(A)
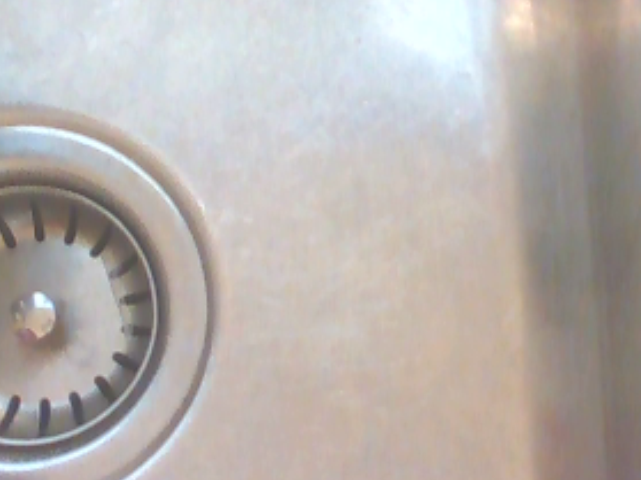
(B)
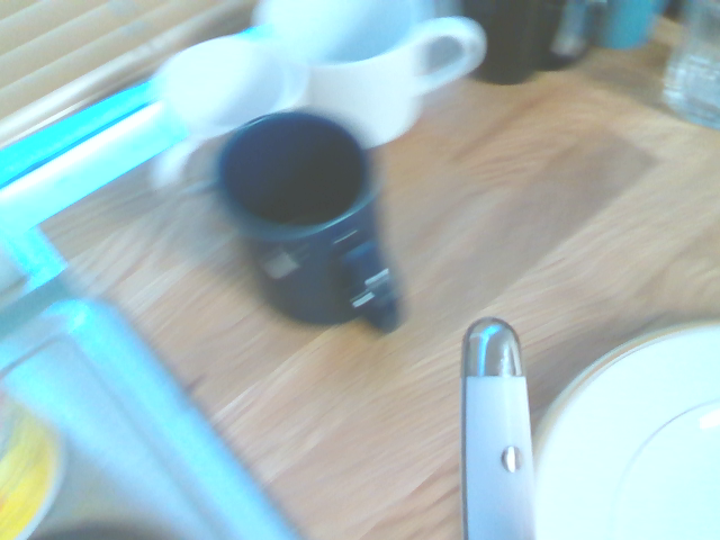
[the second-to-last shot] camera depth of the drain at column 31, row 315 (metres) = 0.390
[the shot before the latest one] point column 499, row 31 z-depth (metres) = 0.395
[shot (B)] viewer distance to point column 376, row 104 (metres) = 0.469
